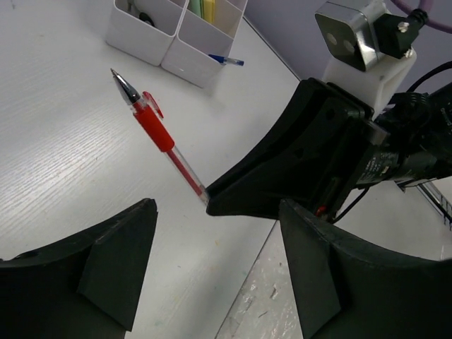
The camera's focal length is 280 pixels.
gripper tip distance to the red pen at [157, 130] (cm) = 5.3
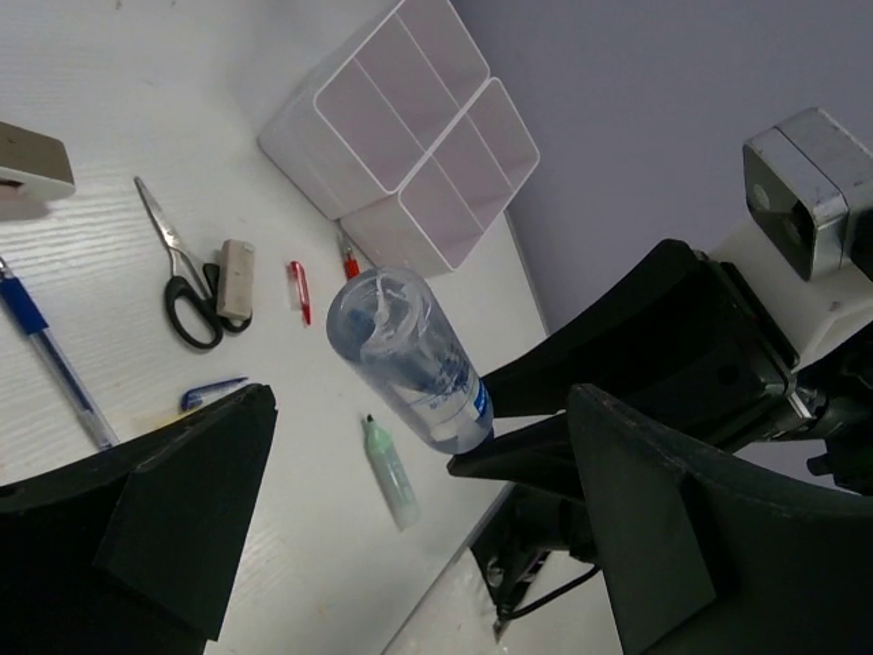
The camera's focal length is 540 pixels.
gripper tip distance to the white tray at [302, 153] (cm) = 32.3
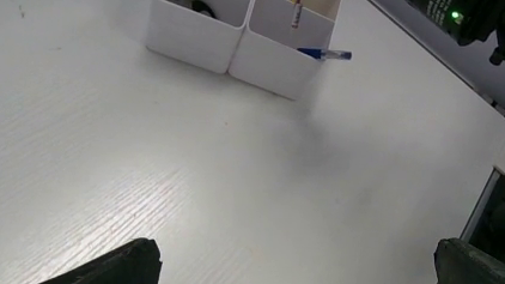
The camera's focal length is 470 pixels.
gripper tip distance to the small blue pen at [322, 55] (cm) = 39.4
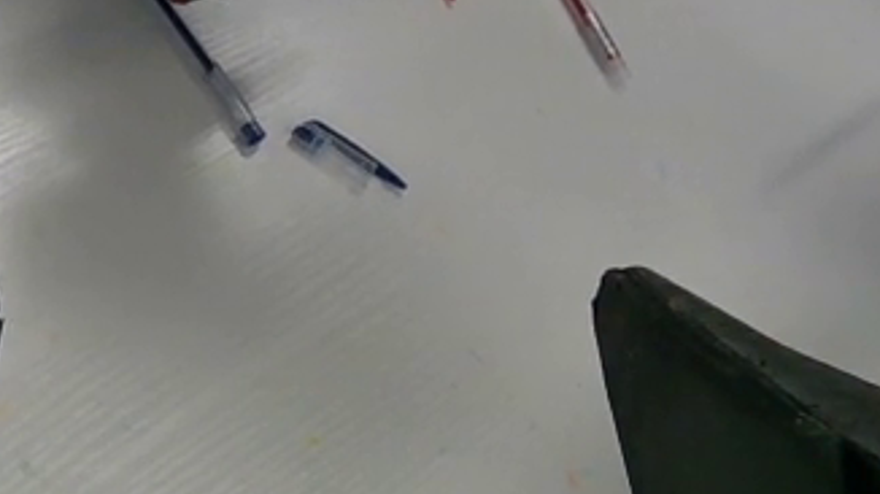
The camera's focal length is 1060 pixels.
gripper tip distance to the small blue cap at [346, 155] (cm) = 27.7
